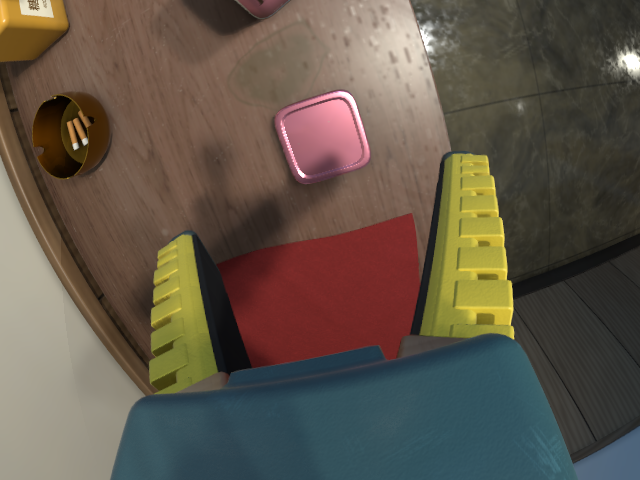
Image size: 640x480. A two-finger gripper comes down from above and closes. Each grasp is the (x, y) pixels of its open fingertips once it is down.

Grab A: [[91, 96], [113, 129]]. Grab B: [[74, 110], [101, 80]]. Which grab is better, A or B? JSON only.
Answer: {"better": "B", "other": "finger_hits_object"}

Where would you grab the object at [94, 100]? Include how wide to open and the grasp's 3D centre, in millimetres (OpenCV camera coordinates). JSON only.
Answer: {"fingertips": [[88, 123], [117, 100]], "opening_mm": 48, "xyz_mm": [-226, -132, 273]}

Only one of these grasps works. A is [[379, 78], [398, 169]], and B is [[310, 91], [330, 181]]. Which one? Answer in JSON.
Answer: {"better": "B", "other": "misses"}

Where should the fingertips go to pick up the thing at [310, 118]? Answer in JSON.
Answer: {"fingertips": [[278, 150], [369, 122]]}

